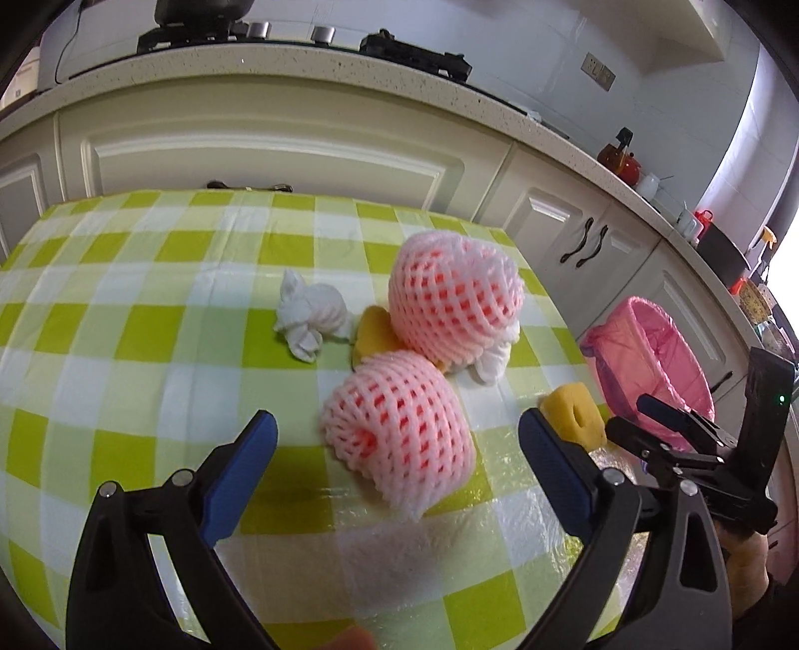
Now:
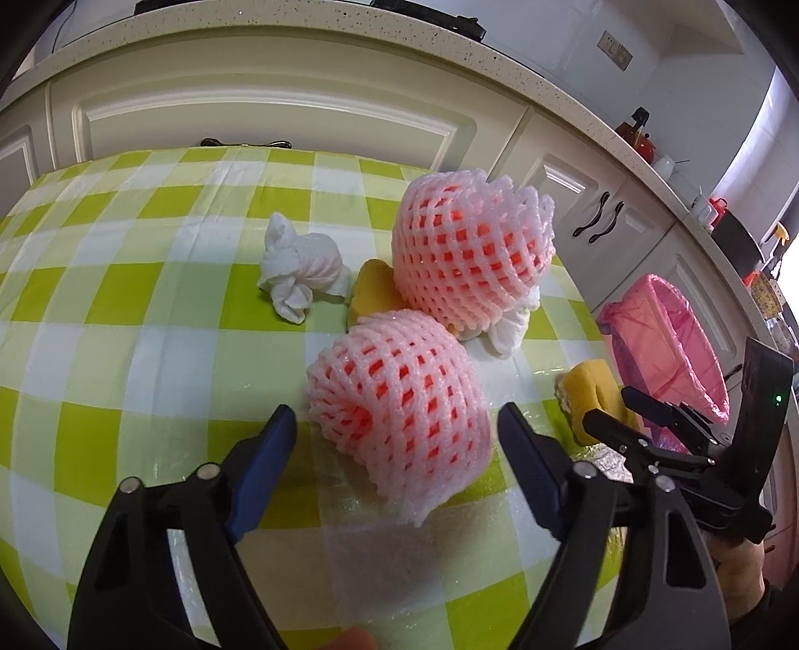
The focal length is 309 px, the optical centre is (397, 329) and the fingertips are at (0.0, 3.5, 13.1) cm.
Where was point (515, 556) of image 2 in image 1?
[504, 557]
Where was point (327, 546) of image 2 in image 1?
[340, 547]
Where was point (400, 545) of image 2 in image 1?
[402, 547]
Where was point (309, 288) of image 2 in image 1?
[319, 332]
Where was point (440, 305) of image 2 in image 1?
[430, 346]
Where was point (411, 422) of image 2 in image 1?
[407, 441]
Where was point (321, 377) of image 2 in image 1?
[336, 408]
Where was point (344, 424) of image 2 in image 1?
[354, 445]
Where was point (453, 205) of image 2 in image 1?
[436, 269]
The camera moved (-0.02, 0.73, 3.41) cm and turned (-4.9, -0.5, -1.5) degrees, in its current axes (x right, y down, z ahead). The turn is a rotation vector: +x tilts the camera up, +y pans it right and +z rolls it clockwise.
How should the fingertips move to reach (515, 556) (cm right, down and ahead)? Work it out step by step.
In image 1: (504, 557)
Lens distortion: too large to triangulate
Depth by eye ≈ 14.0 cm
Right of the camera ≈ 7.1 cm
Down from the camera ≈ 13.8 cm
From the fingertips = (right, down, depth) − fingertips = (7.1, 13.8, 14.0) − (0.0, 3.5, 13.1) = (7.1, 10.3, 0.9) cm
If I closed now, would that point be between the fingertips? no
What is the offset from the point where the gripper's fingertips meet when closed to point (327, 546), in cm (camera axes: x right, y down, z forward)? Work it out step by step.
In image 1: (340, 547)
Lens distortion: too large to triangulate
Depth by eye ≈ 12.0 cm
Right of the camera ≈ -3.4 cm
Down from the camera ≈ 10.5 cm
From the fingertips = (right, down, depth) − fingertips = (-3.4, 10.5, 12.0) − (0.0, 3.5, 13.1) = (-3.4, 7.0, -1.1) cm
If I closed now, would that point be between the fingertips? no
